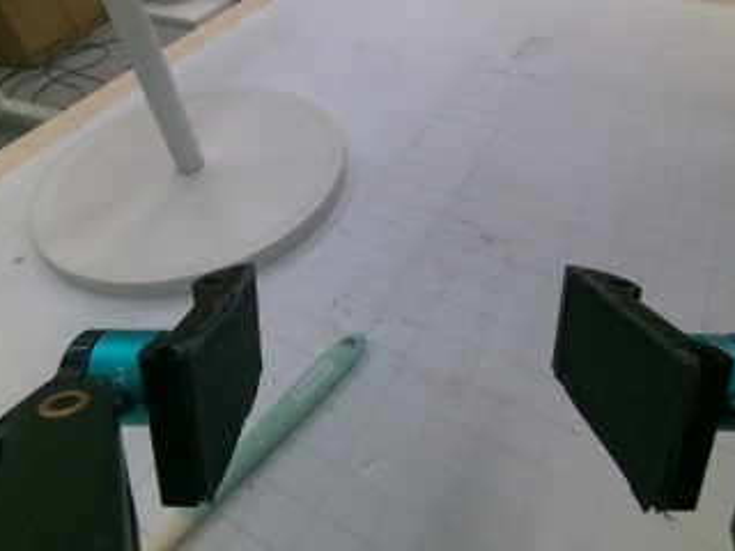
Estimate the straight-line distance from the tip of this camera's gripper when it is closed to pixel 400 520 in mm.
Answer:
116

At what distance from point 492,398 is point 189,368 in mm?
174

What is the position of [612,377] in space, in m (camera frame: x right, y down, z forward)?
(0.044, 0.018, 0.090)

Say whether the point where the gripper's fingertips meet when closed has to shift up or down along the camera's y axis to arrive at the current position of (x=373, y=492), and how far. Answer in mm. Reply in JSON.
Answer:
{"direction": "down", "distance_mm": 80}

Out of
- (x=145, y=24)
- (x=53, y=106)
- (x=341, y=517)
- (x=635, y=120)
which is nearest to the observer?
(x=341, y=517)

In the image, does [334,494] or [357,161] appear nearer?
[334,494]

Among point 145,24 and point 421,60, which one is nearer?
point 145,24

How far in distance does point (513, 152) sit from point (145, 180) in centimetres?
24.5

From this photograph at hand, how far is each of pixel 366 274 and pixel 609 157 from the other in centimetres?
18.4

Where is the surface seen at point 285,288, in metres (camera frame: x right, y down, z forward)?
(-0.044, 0.007, 0.269)

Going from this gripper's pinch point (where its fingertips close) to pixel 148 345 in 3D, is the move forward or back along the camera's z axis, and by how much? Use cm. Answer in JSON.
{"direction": "back", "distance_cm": 3.7}

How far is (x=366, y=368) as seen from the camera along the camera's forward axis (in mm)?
234

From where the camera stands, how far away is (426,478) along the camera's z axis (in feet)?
0.654

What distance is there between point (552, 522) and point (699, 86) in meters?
0.350

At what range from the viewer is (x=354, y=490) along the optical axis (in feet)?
0.649

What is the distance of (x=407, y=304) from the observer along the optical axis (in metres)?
0.257

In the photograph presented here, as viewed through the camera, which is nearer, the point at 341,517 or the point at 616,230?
the point at 341,517

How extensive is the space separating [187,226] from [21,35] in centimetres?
201.8

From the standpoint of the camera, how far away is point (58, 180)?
0.332 metres

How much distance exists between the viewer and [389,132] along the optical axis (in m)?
0.360

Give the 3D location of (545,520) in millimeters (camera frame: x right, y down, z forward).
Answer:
(67, 91, 186)

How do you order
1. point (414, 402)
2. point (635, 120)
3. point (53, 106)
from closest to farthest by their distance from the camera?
point (414, 402) < point (635, 120) < point (53, 106)

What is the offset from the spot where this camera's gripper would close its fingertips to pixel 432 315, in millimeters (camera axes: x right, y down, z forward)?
(24, 14, 138)

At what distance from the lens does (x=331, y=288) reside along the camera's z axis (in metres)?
0.267

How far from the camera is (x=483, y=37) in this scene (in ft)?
1.466

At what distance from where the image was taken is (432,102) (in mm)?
382

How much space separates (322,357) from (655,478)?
16.7 centimetres
